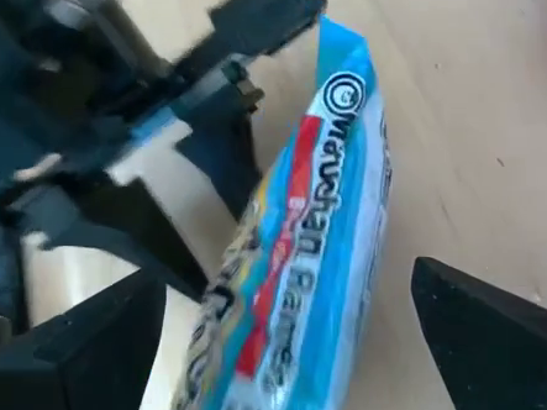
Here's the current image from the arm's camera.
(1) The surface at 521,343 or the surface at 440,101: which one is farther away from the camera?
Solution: The surface at 440,101
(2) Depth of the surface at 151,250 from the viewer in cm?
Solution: 16.9 centimeters
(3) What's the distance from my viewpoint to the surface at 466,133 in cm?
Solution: 15.0 centimeters
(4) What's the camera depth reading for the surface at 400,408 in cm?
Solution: 14.5 centimeters
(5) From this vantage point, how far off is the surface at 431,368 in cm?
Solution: 14.3 centimeters
